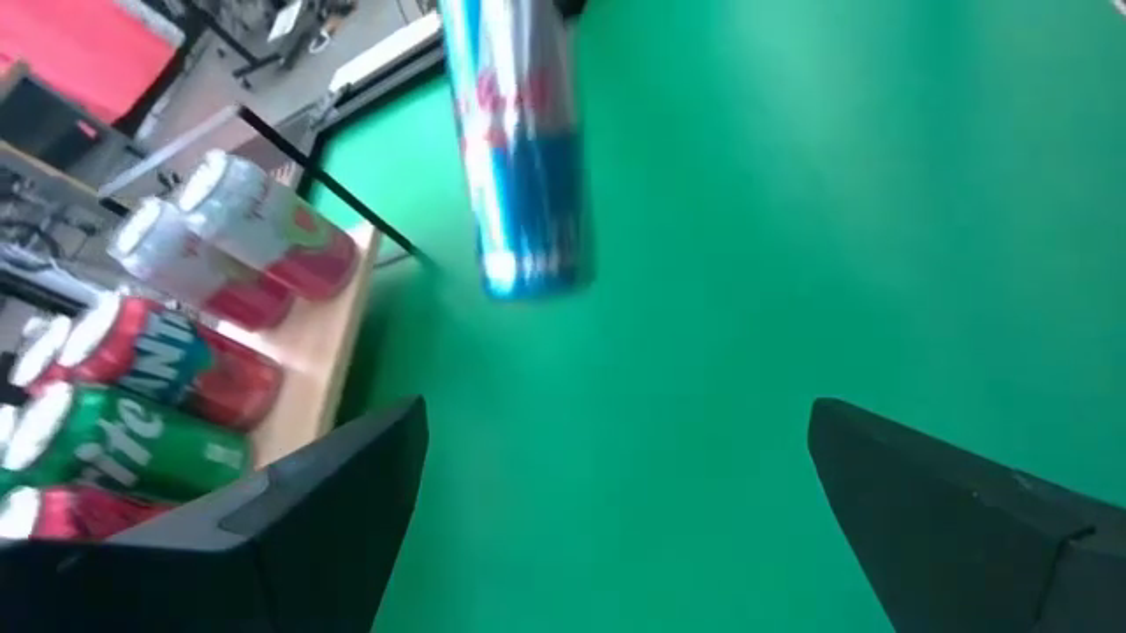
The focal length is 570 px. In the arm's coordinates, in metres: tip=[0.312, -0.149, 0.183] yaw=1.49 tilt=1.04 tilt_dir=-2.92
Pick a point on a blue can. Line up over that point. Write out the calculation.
Blue can: pixel (505, 34)
Where the gripper would land: (787, 586)
Gap right in the image ≈ -0.032 m
Gap up in the image ≈ 0.157 m
Image right, in the arm's axes = (cos(yaw), sin(yaw)) = (cos(1.49), sin(1.49)) = (0.081, 0.997)
Image up, in the arm's axes = (-sin(yaw), cos(yaw)) = (-0.997, 0.081)
Move = gap right × image right + gap up × image up = -0.032 × (0.081, 0.997) + 0.157 × (-0.997, 0.081) = (-0.159, -0.019) m
New position = tip + move = (0.312, -0.149) + (-0.159, -0.019) = (0.153, -0.168) m
Distance to move = √((-0.159)² + (-0.019)²) = 0.160 m
Lined up before the move (within 0.02 m)? 0.160 ≥ 0.02, so no
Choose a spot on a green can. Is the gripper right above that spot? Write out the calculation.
Green can: pixel (102, 438)
Where the gripper would land: (787, 586)
Gap right in the image ≈ -0.343 m
Gap up in the image ≈ 0.088 m
Image right, in the arm's axes = (cos(yaw), sin(yaw)) = (cos(1.49), sin(1.49)) = (0.081, 0.997)
Image up, in the arm's axes = (-sin(yaw), cos(yaw)) = (-0.997, 0.081)
Move = gap right × image right + gap up × image up = -0.343 × (0.081, 0.997) + 0.088 × (-0.997, 0.081) = (-0.116, -0.335) m
New position = tip + move = (0.312, -0.149) + (-0.116, -0.335) = (0.196, -0.484) m
Distance to move = √((-0.116)² + (-0.335)²) = 0.355 m
Lined up (within 0.02 m)? 0.355 ≥ 0.02, so no
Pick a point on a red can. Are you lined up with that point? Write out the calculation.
Red can: pixel (138, 349)
Where the gripper would land: (787, 586)
Gap right in the image ≈ -0.348 m
Gap up in the image ≈ 0.149 m
Image right, in the arm's axes = (cos(yaw), sin(yaw)) = (cos(1.49), sin(1.49)) = (0.081, 0.997)
Image up, in the arm's axes = (-sin(yaw), cos(yaw)) = (-0.997, 0.081)
Move = gap right × image right + gap up × image up = -0.348 × (0.081, 0.997) + 0.149 × (-0.997, 0.081) = (-0.177, -0.335) m
New position = tip + move = (0.312, -0.149) + (-0.177, -0.335) = (0.135, -0.484) m
Distance to move = √((-0.177)² + (-0.335)²) = 0.379 m
Lined up (within 0.02 m)? 0.379 ≥ 0.02, so no
